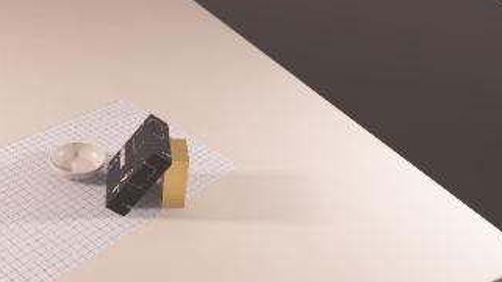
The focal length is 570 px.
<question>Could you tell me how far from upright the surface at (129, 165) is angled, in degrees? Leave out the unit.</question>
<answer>33</answer>
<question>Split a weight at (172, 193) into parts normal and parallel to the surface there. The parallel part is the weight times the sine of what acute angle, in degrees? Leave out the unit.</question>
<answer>90</answer>
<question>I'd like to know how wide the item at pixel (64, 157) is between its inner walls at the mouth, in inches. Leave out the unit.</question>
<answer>3</answer>
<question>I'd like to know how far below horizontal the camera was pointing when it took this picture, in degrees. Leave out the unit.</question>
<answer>32</answer>
